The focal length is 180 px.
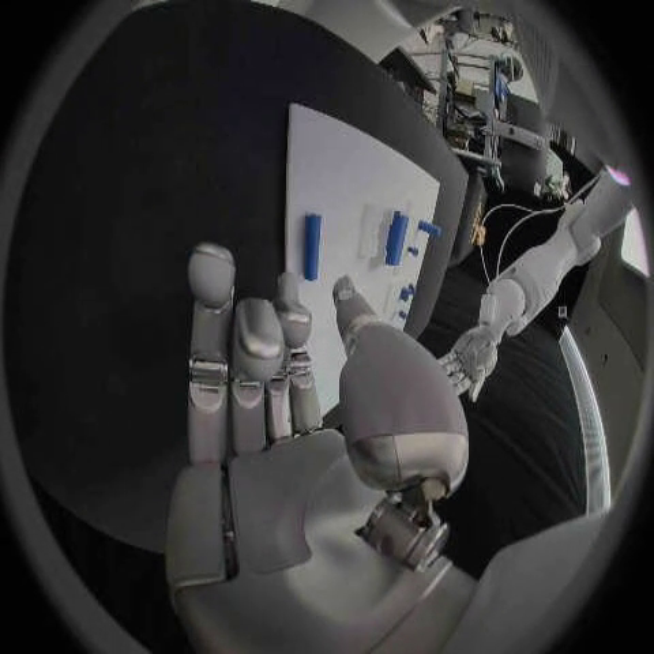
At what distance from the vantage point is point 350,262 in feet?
0.760

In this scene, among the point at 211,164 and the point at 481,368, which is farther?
the point at 481,368

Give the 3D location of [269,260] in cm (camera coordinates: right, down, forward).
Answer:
(-4.8, -4.9, 16.1)

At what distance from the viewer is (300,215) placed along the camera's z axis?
0.158 metres

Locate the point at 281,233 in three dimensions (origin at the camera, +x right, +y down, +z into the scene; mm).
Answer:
(-36, -68, 157)

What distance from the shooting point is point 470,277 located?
92.09 inches

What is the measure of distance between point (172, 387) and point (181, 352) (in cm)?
3.5

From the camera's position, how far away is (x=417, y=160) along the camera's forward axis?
24.6 centimetres

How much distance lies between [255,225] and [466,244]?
1.849m

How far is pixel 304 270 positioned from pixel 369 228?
0.381ft

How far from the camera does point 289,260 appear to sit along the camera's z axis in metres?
0.168

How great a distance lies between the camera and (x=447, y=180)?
1.196ft

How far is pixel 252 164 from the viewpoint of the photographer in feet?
0.372

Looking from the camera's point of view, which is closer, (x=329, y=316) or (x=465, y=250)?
(x=329, y=316)

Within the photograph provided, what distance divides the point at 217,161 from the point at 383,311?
1.107 ft

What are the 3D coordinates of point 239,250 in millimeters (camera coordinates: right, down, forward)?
(-68, -51, 137)

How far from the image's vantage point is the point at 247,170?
0.113 m

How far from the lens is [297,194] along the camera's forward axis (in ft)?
0.481

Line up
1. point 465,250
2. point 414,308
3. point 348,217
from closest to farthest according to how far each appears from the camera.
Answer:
point 348,217, point 414,308, point 465,250

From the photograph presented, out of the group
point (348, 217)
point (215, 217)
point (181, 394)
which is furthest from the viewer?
point (348, 217)

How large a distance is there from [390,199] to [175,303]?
28.0cm

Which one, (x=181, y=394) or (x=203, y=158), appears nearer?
(x=203, y=158)

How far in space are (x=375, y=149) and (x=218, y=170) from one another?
18.2 cm
